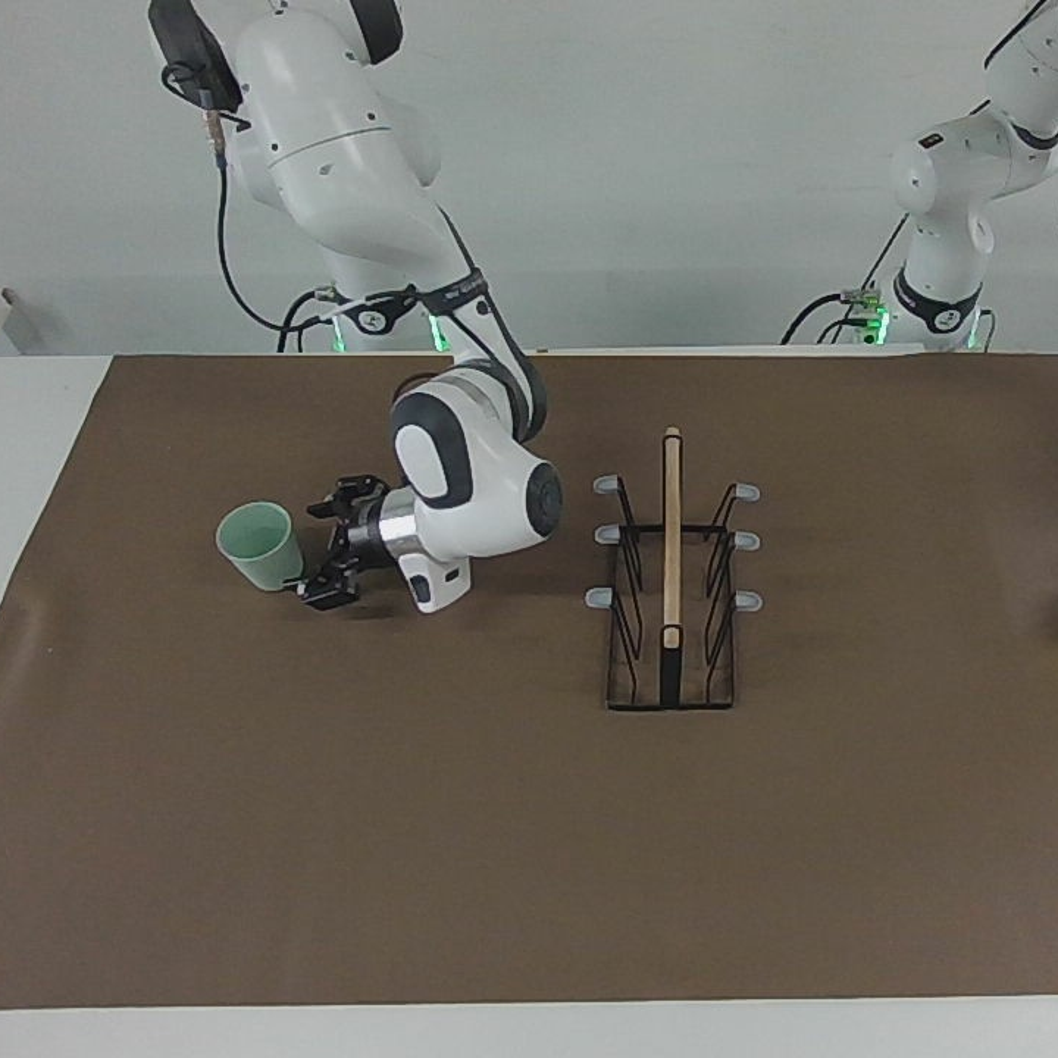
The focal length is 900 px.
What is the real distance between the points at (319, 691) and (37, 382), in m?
0.640
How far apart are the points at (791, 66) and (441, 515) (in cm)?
113.8
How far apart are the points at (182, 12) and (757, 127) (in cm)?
111.3
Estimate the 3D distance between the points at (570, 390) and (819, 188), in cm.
84.8
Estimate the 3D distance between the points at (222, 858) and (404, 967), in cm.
20.7
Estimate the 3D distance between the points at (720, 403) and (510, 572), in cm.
37.0
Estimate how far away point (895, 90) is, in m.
1.604
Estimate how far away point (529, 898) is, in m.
0.831
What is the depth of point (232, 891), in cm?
82.8
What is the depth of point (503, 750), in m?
0.915
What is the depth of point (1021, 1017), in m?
0.778
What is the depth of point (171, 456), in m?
1.125
